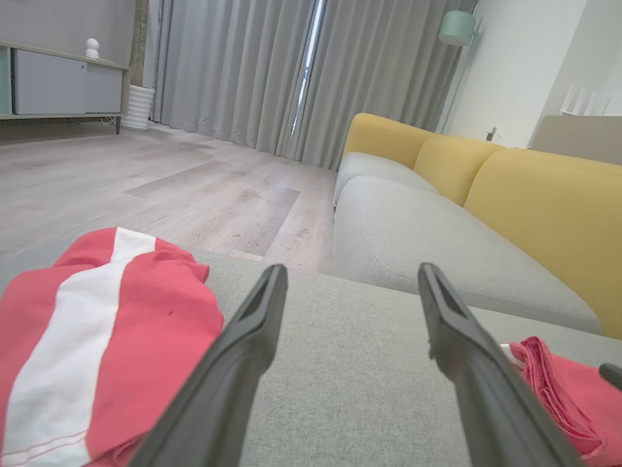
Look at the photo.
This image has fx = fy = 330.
(1) In this picture, how far from the camera is the point at x=520, y=65?
Solution: Approx. 1.98 meters
(2) What's the camera's distance to the point at x=26, y=373?
Solution: Approx. 0.18 meters
(3) how far apart the point at x=493, y=105 and the point at x=26, y=373
Solution: Approx. 2.72 meters
(4) The point at x=440, y=162 — depth?
Solution: Approx. 2.11 meters
(5) How far apart are the point at x=615, y=147 and the point at x=419, y=161 in real space, point to point?
Solution: Approx. 1.55 meters
(6) Taking depth into account, what's the distance between the point at x=371, y=419 and the point at x=440, y=162?
Solution: Approx. 2.14 meters
(7) In terms of distance from the camera, does the point at x=419, y=161 exceed the point at x=371, y=419?
Solution: Yes
(8) depth of the point at x=615, y=147
Solution: Approx. 1.13 meters
